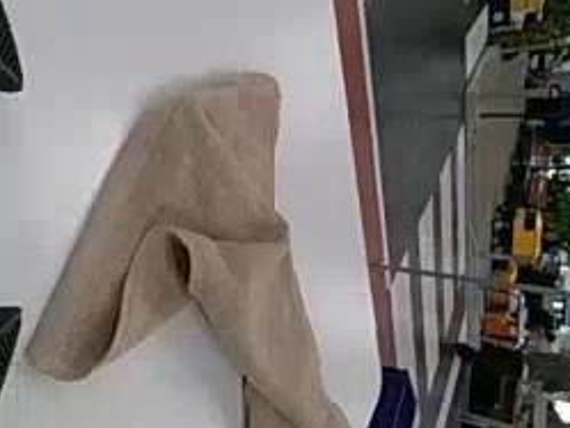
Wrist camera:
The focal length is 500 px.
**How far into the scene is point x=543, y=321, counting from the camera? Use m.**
Around 9.126 m.

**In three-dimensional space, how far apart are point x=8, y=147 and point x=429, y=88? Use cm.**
About 482.5 cm apart.

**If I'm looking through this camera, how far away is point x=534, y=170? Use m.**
It's about 10.727 m away.

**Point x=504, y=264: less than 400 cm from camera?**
no

